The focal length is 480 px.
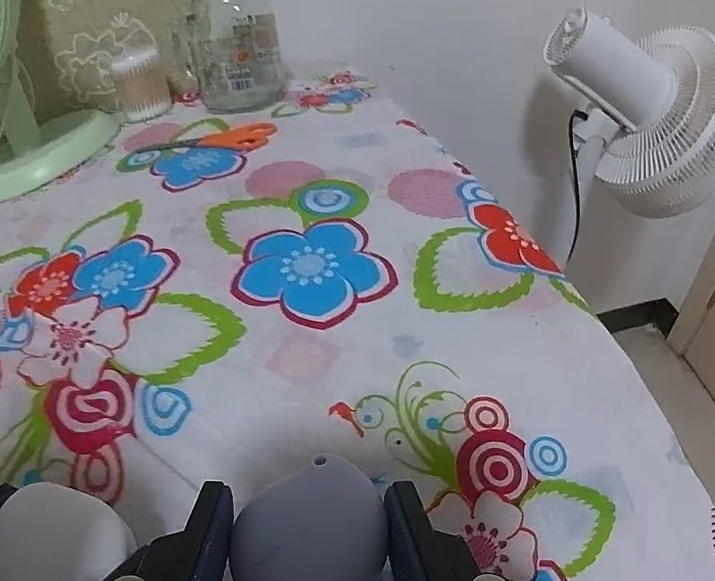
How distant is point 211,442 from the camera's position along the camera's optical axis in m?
0.17

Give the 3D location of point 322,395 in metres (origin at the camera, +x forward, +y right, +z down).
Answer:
(0.185, -0.014, 0.041)

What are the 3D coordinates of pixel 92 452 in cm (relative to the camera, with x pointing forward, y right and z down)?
(16.5, -10.8, 6.3)

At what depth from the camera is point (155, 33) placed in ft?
1.57

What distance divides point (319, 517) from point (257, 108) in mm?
414

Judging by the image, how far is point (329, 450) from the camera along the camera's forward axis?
166 mm

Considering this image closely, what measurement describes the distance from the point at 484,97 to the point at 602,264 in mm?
524

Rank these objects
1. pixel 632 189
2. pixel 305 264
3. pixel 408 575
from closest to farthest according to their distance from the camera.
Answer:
pixel 408 575 < pixel 305 264 < pixel 632 189

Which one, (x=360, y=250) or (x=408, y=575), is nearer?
(x=408, y=575)

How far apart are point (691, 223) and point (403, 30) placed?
2.700 feet

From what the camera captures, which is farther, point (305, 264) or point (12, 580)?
point (305, 264)

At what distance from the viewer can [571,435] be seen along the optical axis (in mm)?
166

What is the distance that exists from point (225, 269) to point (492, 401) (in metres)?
0.15

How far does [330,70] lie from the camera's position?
1.731ft

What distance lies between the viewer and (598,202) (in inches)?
33.45

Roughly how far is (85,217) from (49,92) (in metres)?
0.31

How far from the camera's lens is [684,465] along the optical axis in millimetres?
152

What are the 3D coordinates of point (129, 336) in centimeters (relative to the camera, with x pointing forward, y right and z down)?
(21.5, -11.0, 2.0)

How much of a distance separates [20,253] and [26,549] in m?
0.27

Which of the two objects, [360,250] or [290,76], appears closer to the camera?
[360,250]

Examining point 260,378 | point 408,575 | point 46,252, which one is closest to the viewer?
point 408,575

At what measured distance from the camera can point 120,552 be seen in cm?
10.3

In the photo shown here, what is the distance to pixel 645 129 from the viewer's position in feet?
1.65
